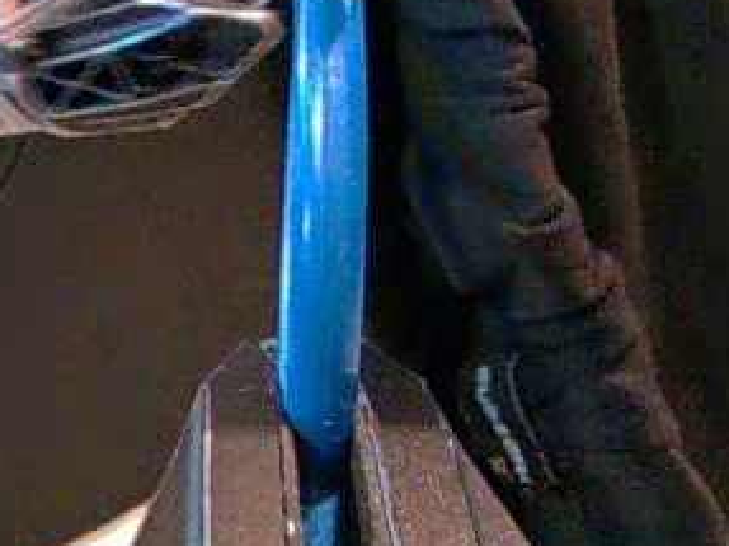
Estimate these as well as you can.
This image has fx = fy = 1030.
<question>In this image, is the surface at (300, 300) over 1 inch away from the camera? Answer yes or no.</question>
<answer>yes</answer>
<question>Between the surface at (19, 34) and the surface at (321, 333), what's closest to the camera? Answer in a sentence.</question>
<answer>Between the surface at (19, 34) and the surface at (321, 333), the one more in the foreground is the surface at (321, 333).</answer>
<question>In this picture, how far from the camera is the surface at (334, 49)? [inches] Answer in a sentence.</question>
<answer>The camera depth at the surface at (334, 49) is 3.4 inches.</answer>
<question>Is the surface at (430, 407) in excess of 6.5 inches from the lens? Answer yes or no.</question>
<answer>no</answer>
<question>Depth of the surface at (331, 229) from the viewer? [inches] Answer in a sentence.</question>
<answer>From the viewpoint of this photo, the surface at (331, 229) is 3.3 inches away.</answer>
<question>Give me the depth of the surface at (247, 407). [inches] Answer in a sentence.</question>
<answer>The picture puts the surface at (247, 407) at a depth of 3.4 inches.</answer>
